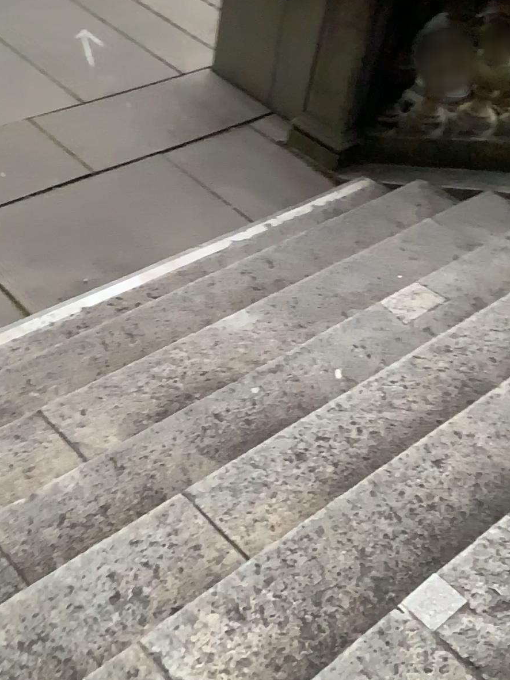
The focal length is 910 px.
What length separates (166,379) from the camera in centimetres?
302

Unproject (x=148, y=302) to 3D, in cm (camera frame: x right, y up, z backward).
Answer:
(-43, 15, -364)

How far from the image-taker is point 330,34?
4667mm

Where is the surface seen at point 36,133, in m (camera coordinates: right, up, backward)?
(-1.16, 1.10, -4.78)

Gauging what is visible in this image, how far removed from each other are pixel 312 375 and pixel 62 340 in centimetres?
101

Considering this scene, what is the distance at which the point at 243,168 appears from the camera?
489 cm

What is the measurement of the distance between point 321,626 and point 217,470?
25.2 inches

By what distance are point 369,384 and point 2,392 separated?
1230 mm

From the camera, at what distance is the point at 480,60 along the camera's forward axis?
14.3 feet

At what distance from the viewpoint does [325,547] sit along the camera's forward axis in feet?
6.88

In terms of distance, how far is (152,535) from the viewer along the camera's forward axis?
2206 mm

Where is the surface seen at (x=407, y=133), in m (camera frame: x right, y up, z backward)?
(0.80, 1.08, -4.81)

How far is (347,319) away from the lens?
3339 millimetres

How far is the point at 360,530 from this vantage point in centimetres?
215

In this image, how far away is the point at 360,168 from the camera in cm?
484

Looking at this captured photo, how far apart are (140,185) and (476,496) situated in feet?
9.30
